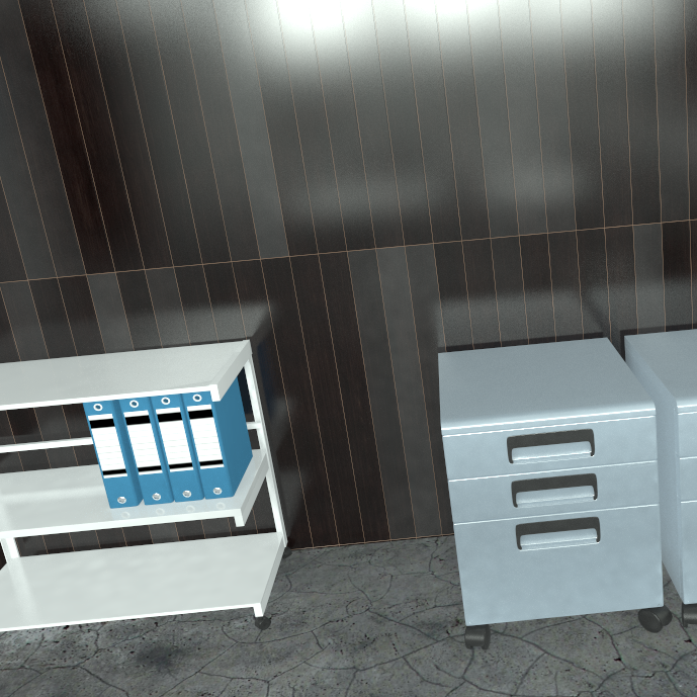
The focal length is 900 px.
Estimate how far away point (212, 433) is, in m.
2.269
